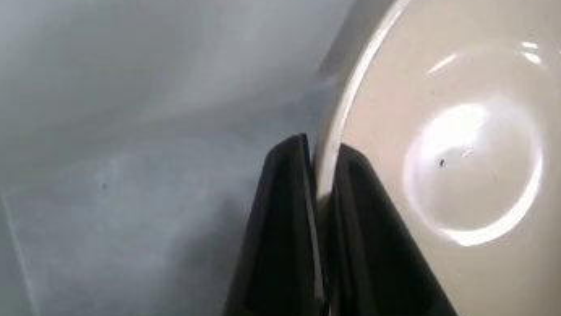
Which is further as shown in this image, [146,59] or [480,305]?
[146,59]

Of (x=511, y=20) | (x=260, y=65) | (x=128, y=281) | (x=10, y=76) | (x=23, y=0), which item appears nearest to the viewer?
(x=511, y=20)

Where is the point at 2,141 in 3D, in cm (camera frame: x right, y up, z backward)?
(-23.7, 1.3, -45.0)

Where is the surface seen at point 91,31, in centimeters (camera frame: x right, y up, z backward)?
(-11.1, 7.3, -31.3)

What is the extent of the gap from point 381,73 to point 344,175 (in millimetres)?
54

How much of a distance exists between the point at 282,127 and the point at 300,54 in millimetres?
287

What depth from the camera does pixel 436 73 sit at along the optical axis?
0.558 feet

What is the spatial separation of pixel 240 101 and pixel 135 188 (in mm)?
239

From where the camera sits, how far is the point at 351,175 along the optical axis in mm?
109

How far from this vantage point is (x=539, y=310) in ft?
0.584

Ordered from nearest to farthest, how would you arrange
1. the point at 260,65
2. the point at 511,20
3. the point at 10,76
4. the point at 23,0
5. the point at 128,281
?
the point at 511,20, the point at 23,0, the point at 10,76, the point at 260,65, the point at 128,281

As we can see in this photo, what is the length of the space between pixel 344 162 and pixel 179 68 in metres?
0.344

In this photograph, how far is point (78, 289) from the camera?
735 millimetres

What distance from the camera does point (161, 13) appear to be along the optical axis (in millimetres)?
325

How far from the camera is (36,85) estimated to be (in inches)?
14.20

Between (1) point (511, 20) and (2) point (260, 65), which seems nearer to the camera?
(1) point (511, 20)

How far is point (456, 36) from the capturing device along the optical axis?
0.162 m

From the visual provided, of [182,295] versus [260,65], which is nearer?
[260,65]

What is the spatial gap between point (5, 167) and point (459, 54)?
0.499m

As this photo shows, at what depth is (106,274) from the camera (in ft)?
2.438

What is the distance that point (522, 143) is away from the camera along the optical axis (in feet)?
0.613

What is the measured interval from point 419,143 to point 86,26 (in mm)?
213

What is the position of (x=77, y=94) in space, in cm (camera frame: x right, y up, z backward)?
(-15.5, 4.8, -40.6)
